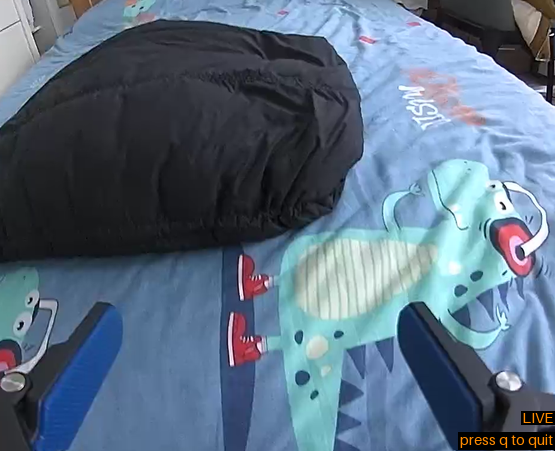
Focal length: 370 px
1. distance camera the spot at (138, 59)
It's 15.5 inches away.
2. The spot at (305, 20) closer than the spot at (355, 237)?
no
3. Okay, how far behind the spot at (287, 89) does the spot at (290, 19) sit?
That's about 22.2 inches.
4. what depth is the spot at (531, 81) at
59.8 inches or so.
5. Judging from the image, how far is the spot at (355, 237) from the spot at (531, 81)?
Roughly 74.8 inches in a straight line.
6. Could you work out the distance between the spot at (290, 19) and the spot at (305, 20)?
Around 1.7 inches, point to point.
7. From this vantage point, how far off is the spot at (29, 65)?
58.0 inches, roughly.
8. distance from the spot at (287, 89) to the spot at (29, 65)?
Somewhere around 72.5 inches.
